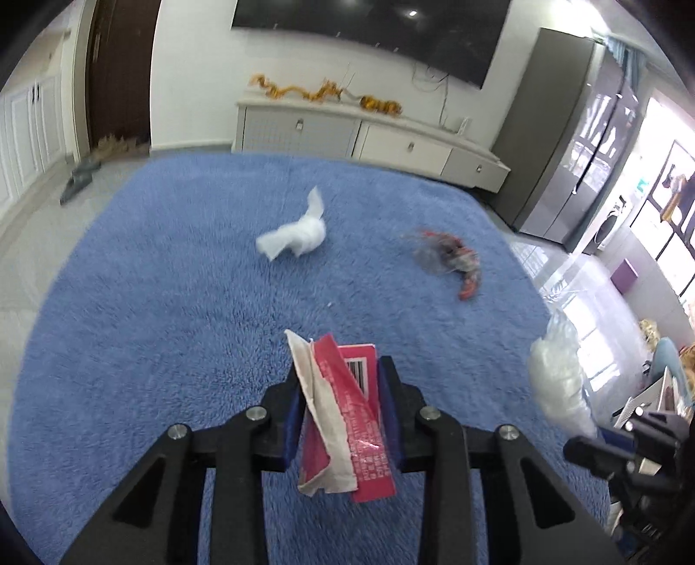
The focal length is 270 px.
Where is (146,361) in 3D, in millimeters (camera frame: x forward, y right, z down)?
(139, -134, 46)

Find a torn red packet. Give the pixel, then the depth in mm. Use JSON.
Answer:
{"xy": [347, 416], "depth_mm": 92}

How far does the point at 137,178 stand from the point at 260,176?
0.19m

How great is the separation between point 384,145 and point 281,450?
150.7 cm

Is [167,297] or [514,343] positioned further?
[514,343]

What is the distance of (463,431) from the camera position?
67mm

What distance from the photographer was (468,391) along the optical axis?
186 millimetres

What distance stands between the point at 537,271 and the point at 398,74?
58.42 inches

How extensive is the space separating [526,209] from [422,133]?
2.987 feet

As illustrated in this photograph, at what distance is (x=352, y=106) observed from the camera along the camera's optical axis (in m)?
1.21

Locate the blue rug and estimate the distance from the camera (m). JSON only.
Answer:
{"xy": [173, 304], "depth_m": 0.172}

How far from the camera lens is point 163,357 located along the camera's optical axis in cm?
14.6

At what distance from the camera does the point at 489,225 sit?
0.38 meters

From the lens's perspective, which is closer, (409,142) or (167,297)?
(167,297)

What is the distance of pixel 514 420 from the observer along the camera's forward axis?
17.3 centimetres

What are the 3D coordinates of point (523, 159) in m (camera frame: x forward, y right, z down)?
(1.410, 1.269, -0.954)

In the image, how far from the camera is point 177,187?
267 millimetres

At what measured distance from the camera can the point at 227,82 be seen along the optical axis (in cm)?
101.2

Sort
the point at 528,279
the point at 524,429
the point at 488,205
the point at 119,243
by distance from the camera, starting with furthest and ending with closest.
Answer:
the point at 488,205
the point at 528,279
the point at 119,243
the point at 524,429
